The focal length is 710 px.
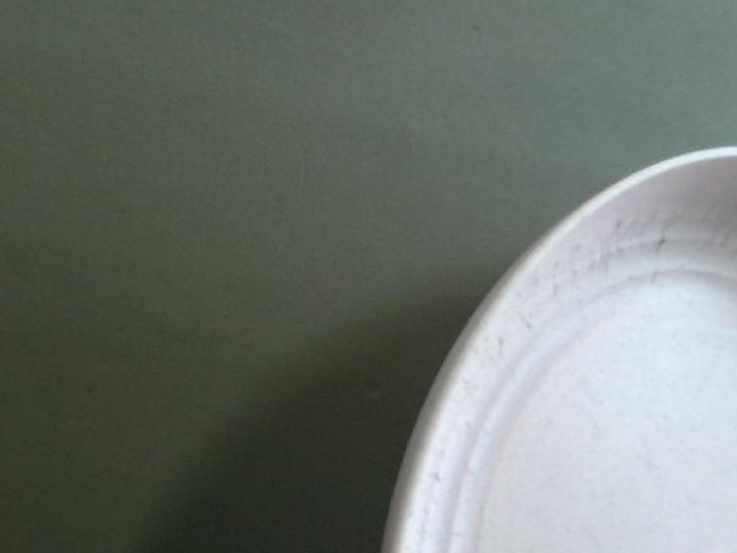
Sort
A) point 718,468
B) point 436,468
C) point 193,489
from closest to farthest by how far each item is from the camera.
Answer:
point 436,468
point 193,489
point 718,468

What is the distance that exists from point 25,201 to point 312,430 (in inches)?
4.05

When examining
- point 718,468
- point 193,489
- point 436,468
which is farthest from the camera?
point 718,468

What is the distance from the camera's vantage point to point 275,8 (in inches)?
7.92

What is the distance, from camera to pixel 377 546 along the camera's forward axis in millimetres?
216

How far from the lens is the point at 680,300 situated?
214mm

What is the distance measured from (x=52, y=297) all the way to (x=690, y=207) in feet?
0.58

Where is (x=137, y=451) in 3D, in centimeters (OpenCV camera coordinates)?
(-6.5, 4.9, 19.6)

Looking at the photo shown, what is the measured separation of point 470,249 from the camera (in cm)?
22.0

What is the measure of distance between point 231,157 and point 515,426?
0.11 m

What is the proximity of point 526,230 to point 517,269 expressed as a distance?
54mm

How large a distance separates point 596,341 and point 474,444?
4.8 centimetres

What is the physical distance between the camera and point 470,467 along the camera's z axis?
18.5cm

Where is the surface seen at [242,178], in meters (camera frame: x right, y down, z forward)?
(-0.036, -0.028, 0.200)

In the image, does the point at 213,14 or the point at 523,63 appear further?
the point at 523,63

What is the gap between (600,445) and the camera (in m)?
0.20

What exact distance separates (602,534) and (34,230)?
0.18 m

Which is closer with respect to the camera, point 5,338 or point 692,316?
point 5,338

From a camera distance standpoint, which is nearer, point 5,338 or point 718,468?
point 5,338

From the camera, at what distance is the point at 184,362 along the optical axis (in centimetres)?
19.8

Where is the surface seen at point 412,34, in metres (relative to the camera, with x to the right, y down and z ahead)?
(0.013, -0.073, 0.212)

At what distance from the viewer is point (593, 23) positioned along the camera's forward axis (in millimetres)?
228

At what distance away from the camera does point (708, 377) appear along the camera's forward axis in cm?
22.0
